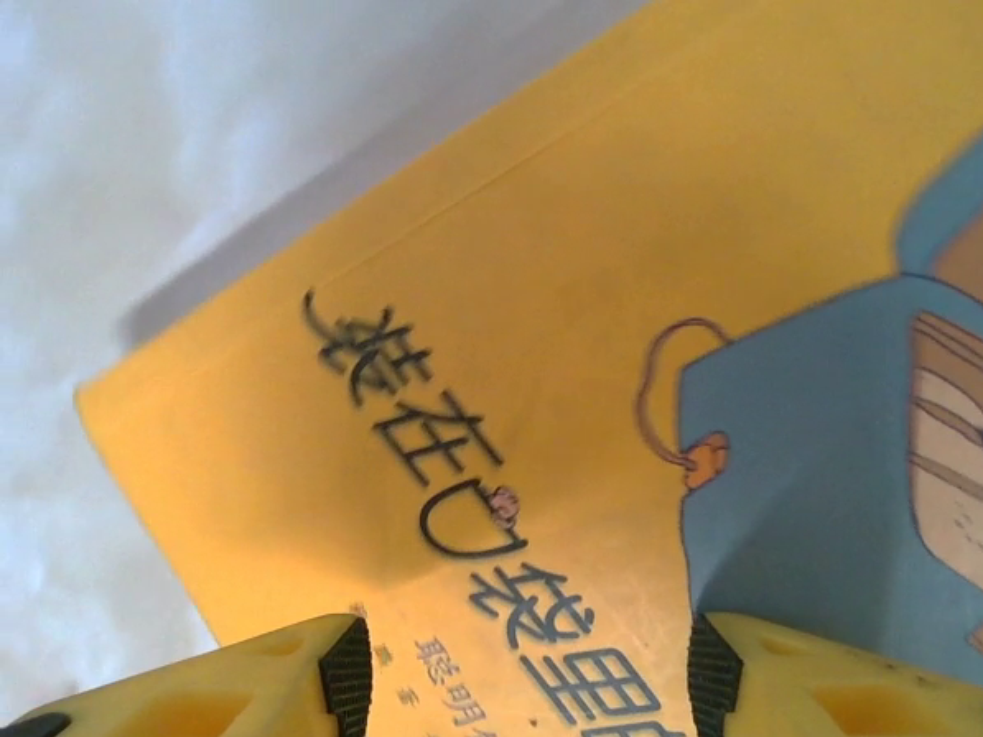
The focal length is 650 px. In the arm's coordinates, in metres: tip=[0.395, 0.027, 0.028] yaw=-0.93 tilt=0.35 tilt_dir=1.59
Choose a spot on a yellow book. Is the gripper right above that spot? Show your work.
Yellow book: at (689, 338)
Going straight down, the gripper lands at: (543, 620)
Offset right in the image: about 0.019 m
Offset up in the image: about 0.044 m
Image right, in the arm's axes = (cos(yaw), sin(yaw)) = (cos(-0.93), sin(-0.93)) = (0.598, -0.802)
Image up, in the arm's axes = (-sin(yaw), cos(yaw)) = (0.802, 0.598)
Move = offset right * image right + offset up * image up = 0.019 * (0.598, -0.802) + 0.044 * (0.802, 0.598) = (0.047, 0.011) m
Goal = tip + move = (0.395, 0.027) + (0.047, 0.011) = (0.442, 0.038) m
Length of the move = sqrt(0.047^2 + 0.011^2) = 0.048 m
Lined up (within 0.02 m)? 0.048 >= 0.02, so no
